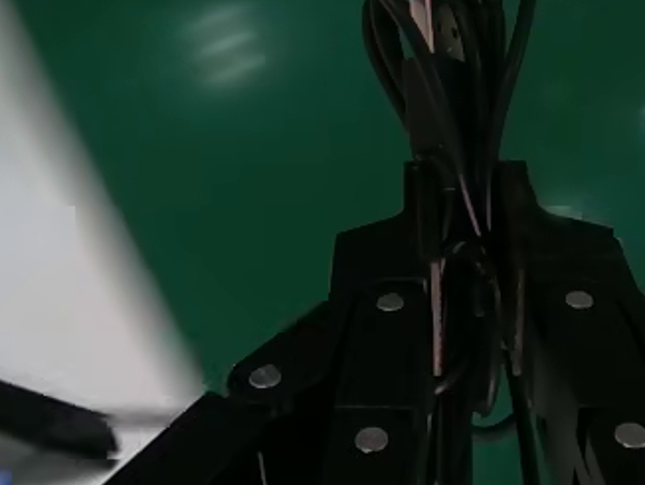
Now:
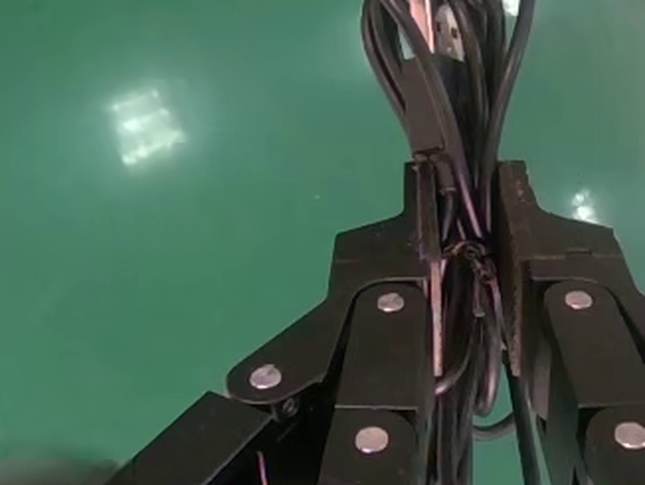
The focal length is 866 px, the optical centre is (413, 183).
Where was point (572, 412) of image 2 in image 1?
on the gripper
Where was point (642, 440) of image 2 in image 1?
on the gripper
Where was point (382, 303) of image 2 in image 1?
on the gripper
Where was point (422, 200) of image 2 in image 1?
on the gripper
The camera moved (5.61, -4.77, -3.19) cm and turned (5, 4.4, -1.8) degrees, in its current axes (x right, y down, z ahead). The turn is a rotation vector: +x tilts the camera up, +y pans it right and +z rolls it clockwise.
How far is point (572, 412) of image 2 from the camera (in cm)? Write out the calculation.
In image 1: it moves with the camera, so can't triangulate
Depth ~ 9.6 cm
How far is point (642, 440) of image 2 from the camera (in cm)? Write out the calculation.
In image 1: it moves with the camera, so can't triangulate
Depth ~ 8.8 cm
